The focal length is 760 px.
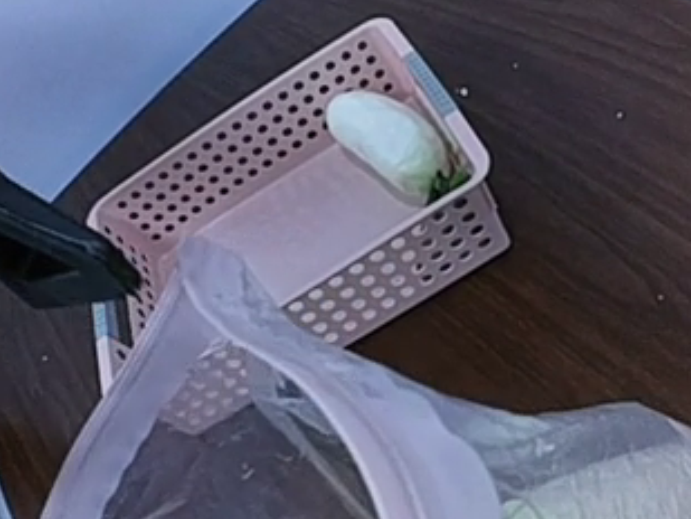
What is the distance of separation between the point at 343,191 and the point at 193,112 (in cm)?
25.8

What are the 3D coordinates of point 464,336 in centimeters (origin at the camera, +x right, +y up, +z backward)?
(7.6, -5.0, -48.2)

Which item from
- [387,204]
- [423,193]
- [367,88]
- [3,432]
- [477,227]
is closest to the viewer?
[477,227]

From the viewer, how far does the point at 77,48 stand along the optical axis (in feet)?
2.64

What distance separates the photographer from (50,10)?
76.8 centimetres

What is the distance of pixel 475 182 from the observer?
1.425ft

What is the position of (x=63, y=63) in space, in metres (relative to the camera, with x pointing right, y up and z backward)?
(-0.323, 0.219, -0.806)

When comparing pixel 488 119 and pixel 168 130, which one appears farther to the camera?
pixel 168 130

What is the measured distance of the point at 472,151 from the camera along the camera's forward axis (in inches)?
17.61

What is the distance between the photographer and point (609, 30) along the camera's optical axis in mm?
564

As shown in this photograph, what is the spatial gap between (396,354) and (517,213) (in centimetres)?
12.7

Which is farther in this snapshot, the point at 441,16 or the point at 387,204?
the point at 441,16

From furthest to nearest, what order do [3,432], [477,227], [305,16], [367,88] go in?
[305,16] > [3,432] > [367,88] > [477,227]

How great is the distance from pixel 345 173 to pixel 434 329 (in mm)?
173

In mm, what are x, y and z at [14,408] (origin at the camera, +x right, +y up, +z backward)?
(-313, -141, -663)

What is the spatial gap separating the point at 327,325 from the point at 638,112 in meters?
0.27

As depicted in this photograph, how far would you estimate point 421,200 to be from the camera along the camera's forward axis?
1.793 ft

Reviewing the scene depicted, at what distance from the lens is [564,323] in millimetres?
452

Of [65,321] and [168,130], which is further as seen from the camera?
[168,130]

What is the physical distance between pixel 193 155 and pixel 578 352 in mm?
341

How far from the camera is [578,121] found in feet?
1.74

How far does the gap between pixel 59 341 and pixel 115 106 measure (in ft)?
1.04

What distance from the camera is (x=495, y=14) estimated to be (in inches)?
25.13
